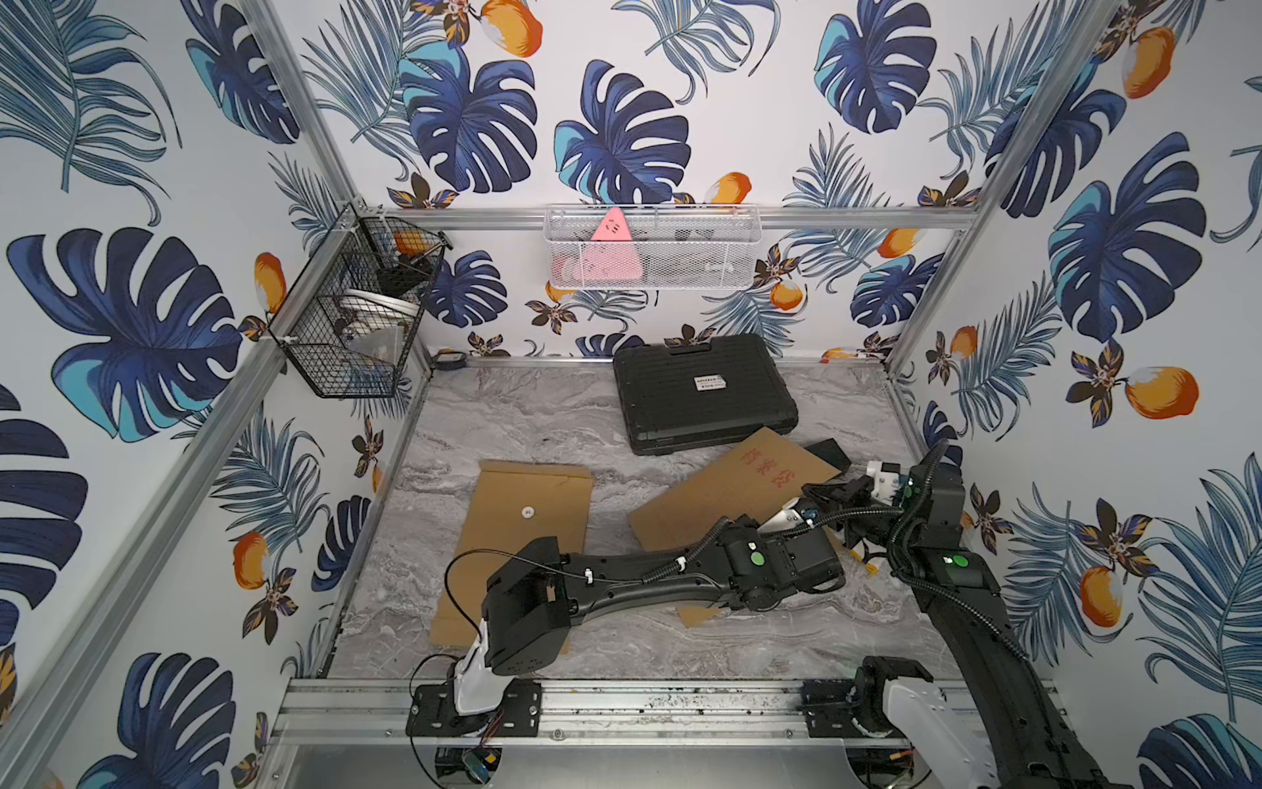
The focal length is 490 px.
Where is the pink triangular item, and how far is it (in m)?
(612, 250), 0.938 m
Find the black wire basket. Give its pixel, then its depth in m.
(383, 271), 0.992 m
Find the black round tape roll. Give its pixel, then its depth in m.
(445, 359), 1.238 m
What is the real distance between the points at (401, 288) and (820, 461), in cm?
83.9
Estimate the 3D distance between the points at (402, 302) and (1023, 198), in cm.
109.8
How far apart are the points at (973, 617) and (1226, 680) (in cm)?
31.8
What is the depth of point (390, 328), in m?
0.831
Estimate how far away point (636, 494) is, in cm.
100.8
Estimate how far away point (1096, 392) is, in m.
0.711
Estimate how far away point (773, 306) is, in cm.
115.7
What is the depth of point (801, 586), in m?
0.581
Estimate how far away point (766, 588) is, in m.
0.534
